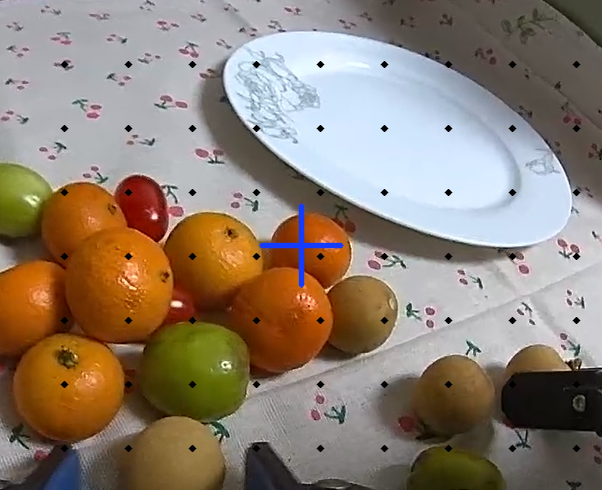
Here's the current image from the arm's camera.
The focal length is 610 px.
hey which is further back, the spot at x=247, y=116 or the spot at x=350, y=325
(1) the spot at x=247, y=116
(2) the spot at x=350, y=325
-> 1
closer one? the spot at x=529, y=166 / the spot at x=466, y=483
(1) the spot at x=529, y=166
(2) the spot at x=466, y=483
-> 2
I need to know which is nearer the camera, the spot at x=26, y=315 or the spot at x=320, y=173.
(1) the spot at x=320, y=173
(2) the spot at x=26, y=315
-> 2
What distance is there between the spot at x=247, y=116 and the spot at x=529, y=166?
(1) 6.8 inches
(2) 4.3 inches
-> 1
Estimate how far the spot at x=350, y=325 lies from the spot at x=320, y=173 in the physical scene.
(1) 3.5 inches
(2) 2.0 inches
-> 1
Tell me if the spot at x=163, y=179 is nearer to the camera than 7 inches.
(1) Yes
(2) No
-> 2
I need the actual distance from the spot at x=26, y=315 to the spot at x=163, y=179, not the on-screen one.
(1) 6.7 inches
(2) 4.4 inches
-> 2
